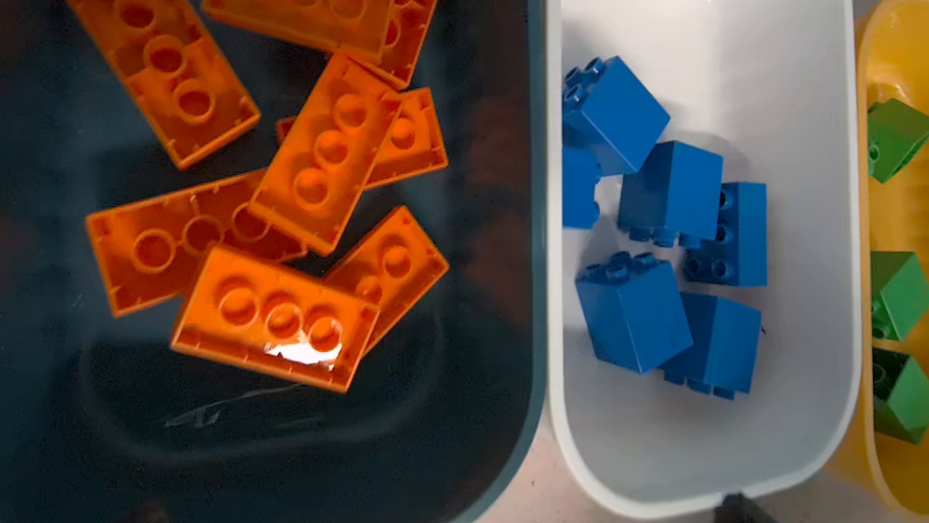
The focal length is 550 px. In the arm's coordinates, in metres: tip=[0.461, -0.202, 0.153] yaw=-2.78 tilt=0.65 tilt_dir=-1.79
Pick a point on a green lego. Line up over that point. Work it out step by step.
Green lego: pixel (899, 126)
Spot straight below the gripper: (313, 368)
Gap right in the picture: about 0.346 m
Gap up in the picture: about 0.104 m
Picture right, in the arm's axes = (cos(yaw), sin(yaw)) = (cos(-2.78), sin(-2.78)) = (-0.935, -0.354)
Picture up, in the arm's axes = (-sin(yaw), cos(yaw)) = (0.354, -0.935)
Move = gap right * picture right + gap up * picture up = 0.346 * (-0.935, -0.354) + 0.104 * (0.354, -0.935) = (-0.287, -0.220) m
New position = tip + move = (0.461, -0.202) + (-0.287, -0.220) = (0.174, -0.422) m
Distance to move = sqrt((-0.287)^2 + (-0.220)^2) = 0.362 m
Already lined up (within 0.02 m)? 0.362 >= 0.02, so no
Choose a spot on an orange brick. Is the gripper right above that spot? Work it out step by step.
Orange brick: pixel (160, 50)
Spot straight below the gripper: (313, 368)
Gap right in the picture: about -0.052 m
Gap up in the picture: about 0.103 m
Picture right, in the arm's axes = (cos(yaw), sin(yaw)) = (cos(-2.78), sin(-2.78)) = (-0.935, -0.354)
Picture up, in the arm's axes = (-sin(yaw), cos(yaw)) = (0.354, -0.935)
Move = gap right * picture right + gap up * picture up = -0.052 * (-0.935, -0.354) + 0.103 * (0.354, -0.935) = (0.085, -0.078) m
New position = tip + move = (0.461, -0.202) + (0.085, -0.078) = (0.546, -0.280) m
Distance to move = sqrt(0.085^2 + (-0.078)^2) = 0.115 m
Lined up (within 0.02 m)? 0.115 >= 0.02, so no
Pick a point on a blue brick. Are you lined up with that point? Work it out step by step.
Blue brick: pixel (631, 300)
Spot straight below the gripper: (313, 368)
Gap right in the picture: about 0.136 m
Gap up in the picture: about 0.017 m
Picture right, in the arm's axes = (cos(yaw), sin(yaw)) = (cos(-2.78), sin(-2.78)) = (-0.935, -0.354)
Picture up, in the arm's axes = (-sin(yaw), cos(yaw)) = (0.354, -0.935)
Move = gap right * picture right + gap up * picture up = 0.136 * (-0.935, -0.354) + 0.017 * (0.354, -0.935) = (-0.121, -0.064) m
New position = tip + move = (0.461, -0.202) + (-0.121, -0.064) = (0.340, -0.266) m
Distance to move = sqrt((-0.121)^2 + (-0.064)^2) = 0.137 m
Lined up (within 0.02 m)? 0.137 >= 0.02, so no
